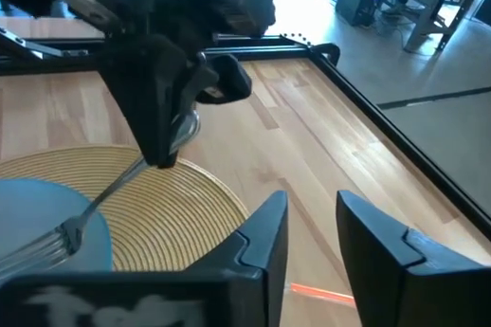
Q: Gripper needs to go left or right to reach the silver fork?
A: left
Q: Tell me whether the jaws would still fall short of the silver fork once pushed 60 millimetres along their axis. Return a boolean.
A: True
